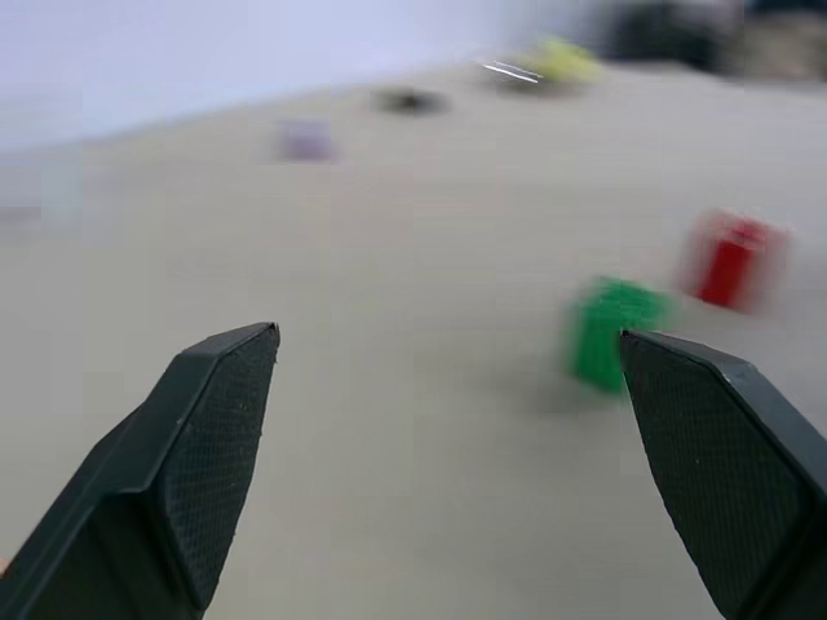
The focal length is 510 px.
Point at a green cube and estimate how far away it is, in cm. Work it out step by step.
Position in the image: (618, 306)
Edges: (582, 380), (639, 287)
Apparent span = sqrt((639 - 582)**2 + (380 - 287)**2) = 109 px
Physical span ~ 5.1 cm
Distance = focal length * physical span / apparent span = 510 * 5.1 / 109 = 23.9 cm
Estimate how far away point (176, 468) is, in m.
0.060
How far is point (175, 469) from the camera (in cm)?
6.0
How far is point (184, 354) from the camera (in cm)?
7.5
